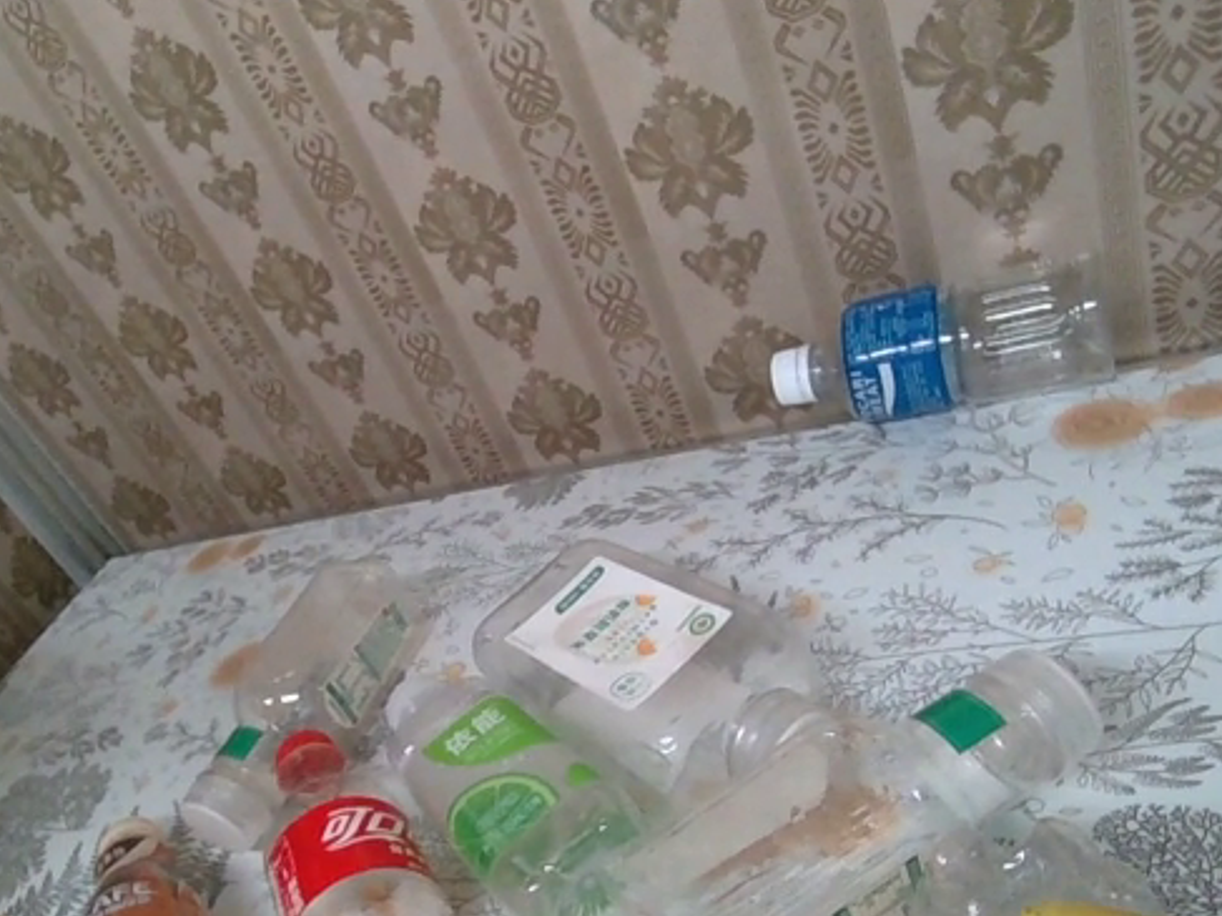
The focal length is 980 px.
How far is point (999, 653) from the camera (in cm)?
38.0
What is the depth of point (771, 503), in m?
0.516
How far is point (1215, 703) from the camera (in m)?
0.325
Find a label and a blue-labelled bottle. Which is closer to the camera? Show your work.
Label: at (618, 628), depth ≈ 41.0 cm
Blue-labelled bottle: at (927, 347), depth ≈ 47.5 cm
Compare the depths: 41.0 < 47.5
Closer to the camera: label
